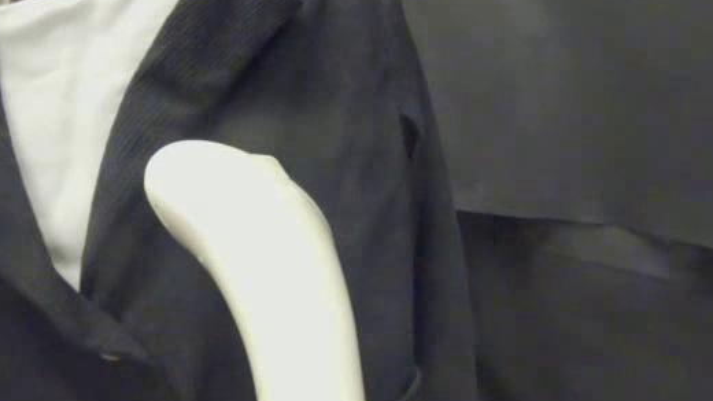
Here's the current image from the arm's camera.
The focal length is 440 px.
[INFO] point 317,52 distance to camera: 245mm.
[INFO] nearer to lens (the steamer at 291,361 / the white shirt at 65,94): The steamer.
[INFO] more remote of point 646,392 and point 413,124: Point 646,392.
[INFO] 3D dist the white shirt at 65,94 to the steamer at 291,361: 195mm.
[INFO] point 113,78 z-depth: 197mm.
